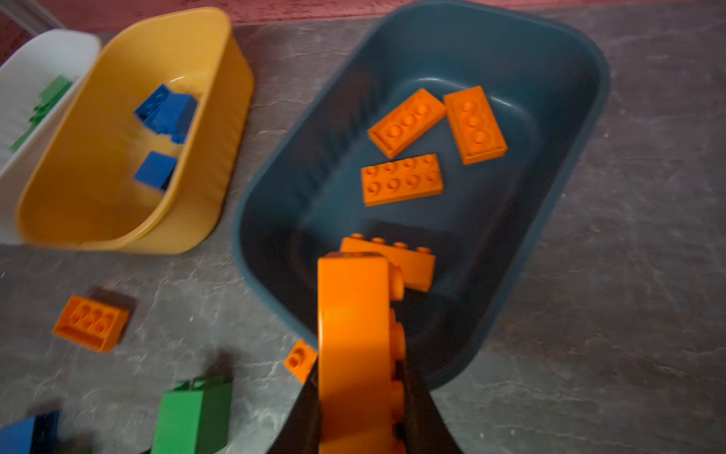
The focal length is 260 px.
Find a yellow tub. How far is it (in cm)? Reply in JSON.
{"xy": [84, 207], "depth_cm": 25.7}
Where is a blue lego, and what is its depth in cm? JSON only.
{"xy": [155, 172], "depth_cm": 24.2}
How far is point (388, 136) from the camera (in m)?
0.231
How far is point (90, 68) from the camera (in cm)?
27.1
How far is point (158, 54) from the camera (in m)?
0.306
